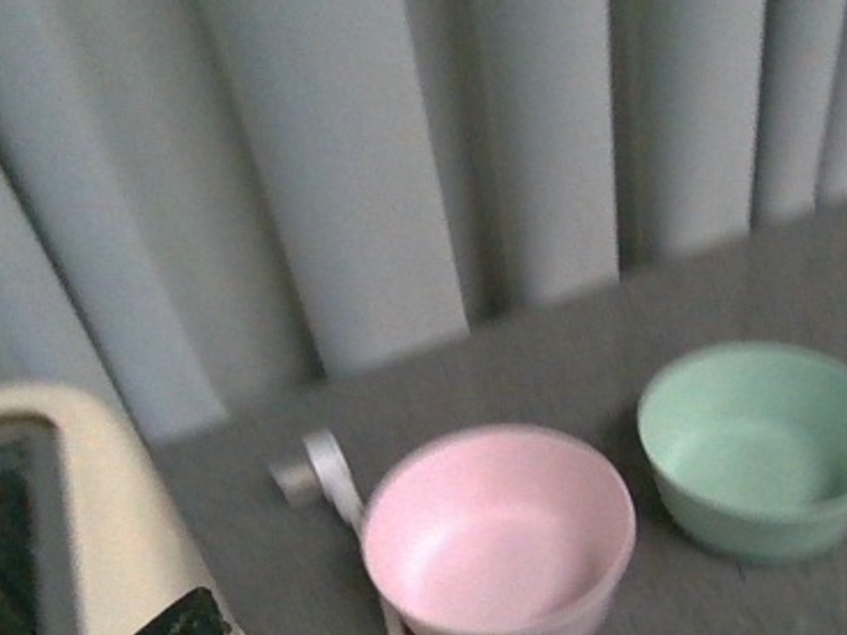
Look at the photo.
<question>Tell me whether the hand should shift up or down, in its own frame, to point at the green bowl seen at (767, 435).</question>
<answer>down</answer>
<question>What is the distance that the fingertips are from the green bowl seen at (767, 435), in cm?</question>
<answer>40.6 centimetres</answer>
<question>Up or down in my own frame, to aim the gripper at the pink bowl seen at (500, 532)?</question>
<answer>down</answer>
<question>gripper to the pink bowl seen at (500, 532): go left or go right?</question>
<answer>left</answer>
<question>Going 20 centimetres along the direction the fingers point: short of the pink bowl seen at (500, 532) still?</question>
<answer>yes</answer>
